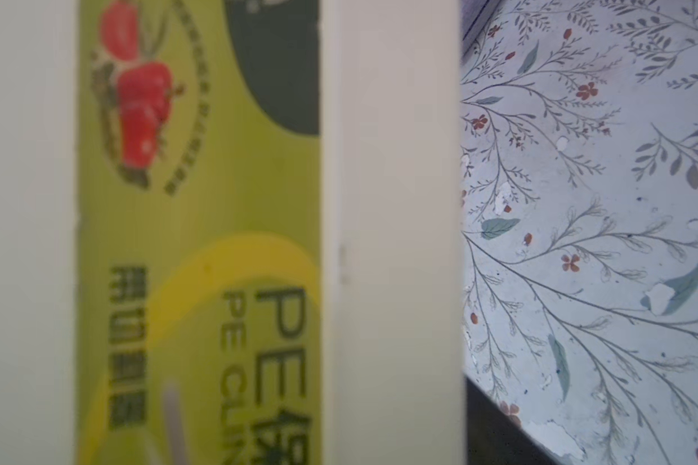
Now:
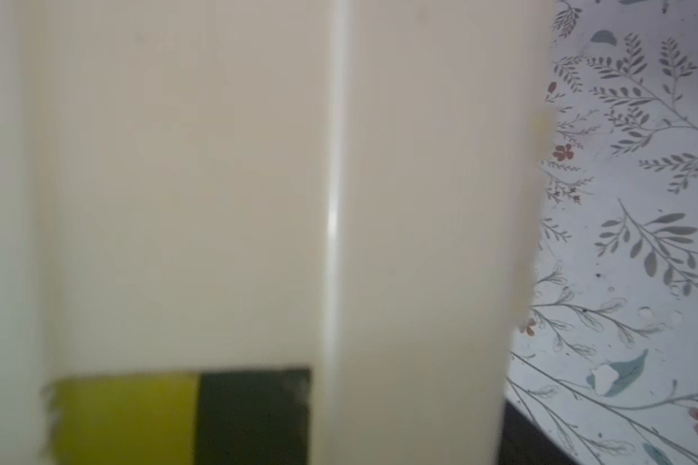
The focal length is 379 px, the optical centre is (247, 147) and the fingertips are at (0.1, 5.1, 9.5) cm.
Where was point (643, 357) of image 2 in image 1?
out of view
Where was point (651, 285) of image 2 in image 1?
[697, 196]
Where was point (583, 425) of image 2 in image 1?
[643, 349]
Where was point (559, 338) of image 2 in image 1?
[606, 268]
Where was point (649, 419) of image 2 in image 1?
out of view
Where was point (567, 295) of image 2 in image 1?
[609, 224]
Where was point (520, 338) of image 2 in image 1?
[564, 276]
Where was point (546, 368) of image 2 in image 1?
[596, 300]
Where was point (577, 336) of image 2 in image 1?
[625, 262]
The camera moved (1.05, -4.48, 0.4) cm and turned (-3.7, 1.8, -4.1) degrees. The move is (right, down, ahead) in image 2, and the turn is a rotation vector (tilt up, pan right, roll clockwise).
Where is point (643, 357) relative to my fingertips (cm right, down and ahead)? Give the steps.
Match in image 1: out of view, so can't triangulate
Depth: about 21.1 cm
Right of the camera: about 22.2 cm
Down from the camera: about 11.0 cm
Offset = (right, down, depth) - fingertips = (22.2, 11.0, 21.1) - (0.1, 5.1, 9.5) = (22.1, 5.9, 11.6) cm
Between the fingers? no
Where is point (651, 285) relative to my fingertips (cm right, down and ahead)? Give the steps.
Match in image 1: (697, 196)
Lens distortion: small, but non-square pixels can throw off triangulation
Depth: about 22.1 cm
Right of the camera: about 23.7 cm
Down from the camera: about 7.5 cm
Offset = (right, down, depth) - fingertips = (23.7, 7.5, 22.1) - (0.1, 5.1, 9.5) = (23.6, 2.4, 12.6) cm
Between the fingers? no
